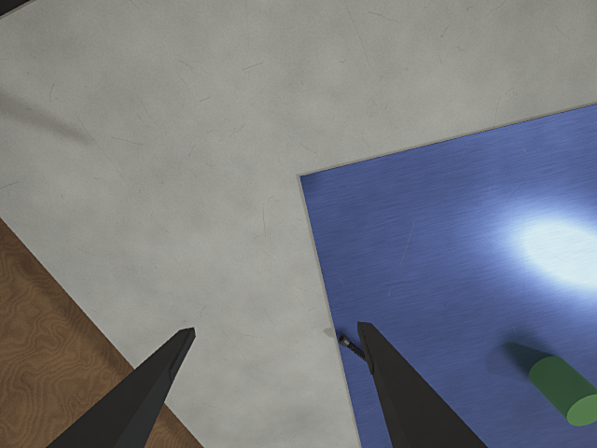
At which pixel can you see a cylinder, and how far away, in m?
(565, 390), 0.228 m

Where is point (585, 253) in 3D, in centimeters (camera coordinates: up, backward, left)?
(-2.1, -21.7, -20.6)

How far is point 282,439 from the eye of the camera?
10.36 inches

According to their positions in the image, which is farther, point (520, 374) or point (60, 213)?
point (520, 374)

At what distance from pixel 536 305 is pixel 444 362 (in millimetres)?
82

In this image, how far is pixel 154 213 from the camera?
182 millimetres

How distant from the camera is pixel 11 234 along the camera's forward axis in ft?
1.323

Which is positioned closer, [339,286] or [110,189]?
[110,189]

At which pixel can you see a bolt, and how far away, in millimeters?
[351,346], 222 millimeters

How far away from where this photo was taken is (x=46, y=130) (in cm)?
16.2

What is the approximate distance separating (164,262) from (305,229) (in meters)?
0.093

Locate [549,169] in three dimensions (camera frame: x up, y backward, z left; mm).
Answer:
(35, -192, -160)

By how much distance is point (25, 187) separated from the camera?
0.561 feet

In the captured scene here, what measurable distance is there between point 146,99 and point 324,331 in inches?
7.43

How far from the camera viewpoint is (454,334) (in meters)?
0.234

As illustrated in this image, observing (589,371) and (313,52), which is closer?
(313,52)

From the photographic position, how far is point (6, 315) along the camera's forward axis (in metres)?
0.357

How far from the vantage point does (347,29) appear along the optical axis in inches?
6.15

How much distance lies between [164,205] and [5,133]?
0.285ft
